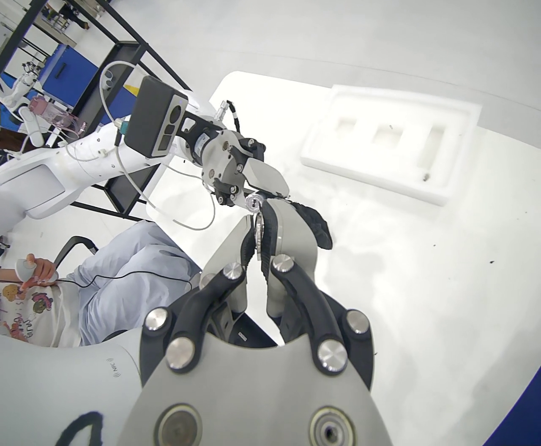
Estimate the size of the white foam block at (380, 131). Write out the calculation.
Real size ≈ 30.1 cm
Edges: (321, 113), (465, 157)
Size in the image = √((465 - 321)² + (157 - 113)²) = 151 px
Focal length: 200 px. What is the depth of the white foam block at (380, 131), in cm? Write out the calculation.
Distance = focal length × real size / size in the image = 200 × 30.1 / 151 = 39.9 cm
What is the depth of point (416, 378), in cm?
31.8
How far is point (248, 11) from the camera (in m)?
1.705
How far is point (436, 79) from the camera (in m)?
0.959
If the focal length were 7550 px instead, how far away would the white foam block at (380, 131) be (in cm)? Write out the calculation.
Distance = focal length × real size / size in the image = 7550 × 30.1 / 151 = 1505.0 cm
